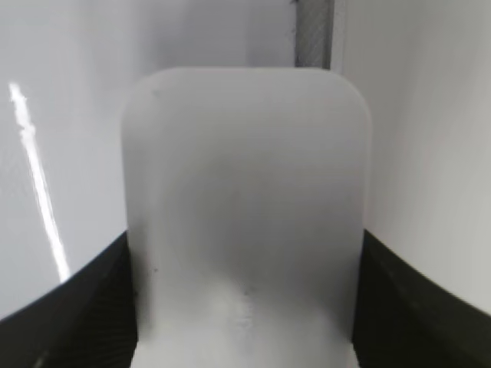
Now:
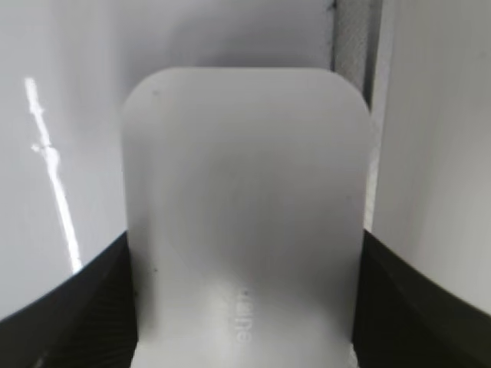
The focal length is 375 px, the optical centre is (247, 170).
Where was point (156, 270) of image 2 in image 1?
moved
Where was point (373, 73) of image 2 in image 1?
[330, 56]
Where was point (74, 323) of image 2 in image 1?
on the gripper
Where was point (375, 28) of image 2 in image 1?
[330, 19]
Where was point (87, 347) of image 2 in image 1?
on the gripper
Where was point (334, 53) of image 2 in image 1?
[297, 39]
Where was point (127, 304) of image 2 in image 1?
on the gripper
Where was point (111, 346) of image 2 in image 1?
on the gripper
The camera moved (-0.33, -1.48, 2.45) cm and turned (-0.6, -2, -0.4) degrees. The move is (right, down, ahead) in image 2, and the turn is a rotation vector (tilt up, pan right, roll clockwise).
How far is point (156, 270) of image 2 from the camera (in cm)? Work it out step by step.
Same point in image 1: it moved, so can't triangulate
Estimated depth ≈ 9.9 cm
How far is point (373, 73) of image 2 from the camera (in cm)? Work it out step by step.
Same point in image 1: (330, 56)
Lens distortion: small
Without the rotation = (330, 56) rotated by (0.6, 2, 0.4) degrees = (345, 51)
Parallax in x = 345 - 373 = -28 px
Pixels from centre = 345 - 247 = 98 px
Depth = (focal length · move right - pixels from centre · move ahead) / parallax = (375 · (-0.33) - 98 · 2.45) / (-28) = (-123.75 - 240.1) / (-28) = -363.85 / (-28) = 13.0 cm
